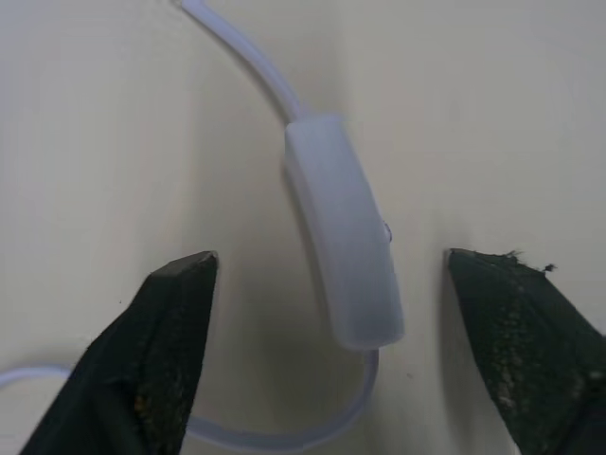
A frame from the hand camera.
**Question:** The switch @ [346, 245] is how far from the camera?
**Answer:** 85 millimeters

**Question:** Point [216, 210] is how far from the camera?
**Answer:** 119 millimeters

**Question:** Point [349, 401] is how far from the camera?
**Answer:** 102 millimeters

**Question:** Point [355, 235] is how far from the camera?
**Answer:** 85 millimeters

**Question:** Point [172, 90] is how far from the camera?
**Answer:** 129 millimeters

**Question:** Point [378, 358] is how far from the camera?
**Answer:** 103 millimeters

